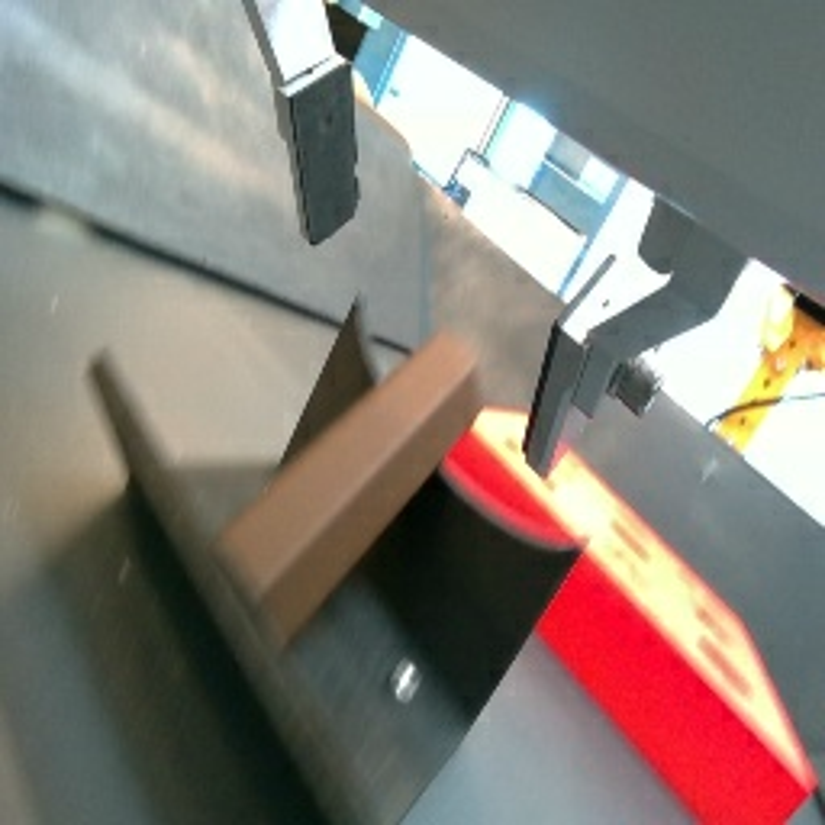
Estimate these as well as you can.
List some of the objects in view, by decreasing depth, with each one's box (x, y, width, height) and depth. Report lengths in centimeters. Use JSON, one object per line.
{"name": "red box", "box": [445, 409, 370, 416], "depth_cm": 26.4}
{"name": "black metal bracket", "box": [93, 306, 484, 519], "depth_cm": 18.3}
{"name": "brown wooden block", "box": [219, 335, 261, 310], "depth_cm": 14.3}

